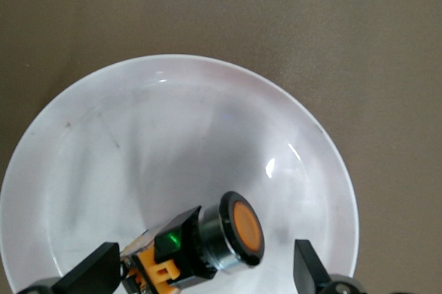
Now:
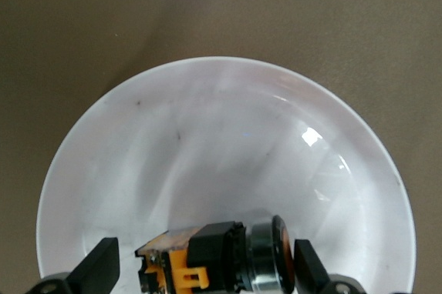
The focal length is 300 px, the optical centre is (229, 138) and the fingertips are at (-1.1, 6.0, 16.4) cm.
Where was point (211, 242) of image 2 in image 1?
[172, 235]
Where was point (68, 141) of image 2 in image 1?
[9, 177]
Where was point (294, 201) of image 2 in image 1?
[242, 175]
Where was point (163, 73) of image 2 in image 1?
[79, 90]
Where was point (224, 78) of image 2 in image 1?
[140, 78]
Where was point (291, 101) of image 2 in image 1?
[210, 84]
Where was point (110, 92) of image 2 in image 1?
[34, 122]
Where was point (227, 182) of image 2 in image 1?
[177, 174]
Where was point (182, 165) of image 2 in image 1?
[129, 169]
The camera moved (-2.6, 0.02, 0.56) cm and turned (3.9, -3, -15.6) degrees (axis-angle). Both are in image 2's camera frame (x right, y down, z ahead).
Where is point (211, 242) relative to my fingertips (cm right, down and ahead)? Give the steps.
Same point in image 1: (172, 235)
Lens distortion: small
Corrected for the turn = (172, 235) rotated by (-3.9, 3, 15.6) degrees = (160, 239)
Parallax in x = 160 - 211 = -51 px
Pixels from centre = 160 - 229 = -69 px
Depth = (focal length * move right - pixels from centre * move ahead) / parallax = (300 * (-2.6) - (-69) * 0.56) / (-51) = (-780 - (-38.64)) / (-51) = -741.36 / (-51) = 14.5 cm
Right of the camera = (x - centre x) * depth / focal length = (211 - 229) * 14.5 / 300 = -0.9 cm
Down from the camera = (y - centre y) * depth / focal length = (242 - 138) * 14.5 / 300 = 5.0 cm
Offset = (right, down, depth) - fingertips = (-0.9, 5.0, 14.5) - (-1.1, 6.0, 16.4) = (0.2, -1.0, -1.9) cm
Would closing now pinch that exact spot? maybe
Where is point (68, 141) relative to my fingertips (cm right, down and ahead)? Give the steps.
Same point in image 1: (9, 177)
Lens distortion: small
Corrected for the turn = (9, 177) rotated by (-3.9, 3, 15.6) degrees = (26, 139)
Parallax in x = 26 - 68 = -42 px
Pixels from centre = 26 - 229 = -203 px
Depth = (focal length * move right - pixels from centre * move ahead) / parallax = (300 * (-2.6) - (-203) * 0.56) / (-42) = (-780 - (-113.68)) / (-42) = -666.32 / (-42) = 15.9 cm
Right of the camera = (x - centre x) * depth / focal length = (68 - 229) * 15.9 / 300 = -8.5 cm
Down from the camera = (y - centre y) * depth / focal length = (141 - 138) * 15.9 / 300 = 0.2 cm
Offset = (right, down, depth) - fingertips = (-8.5, 0.2, 15.9) - (-1.1, 6.0, 16.4) = (-7.4, -5.8, -0.5) cm
Would closing now pinch that exact spot? no
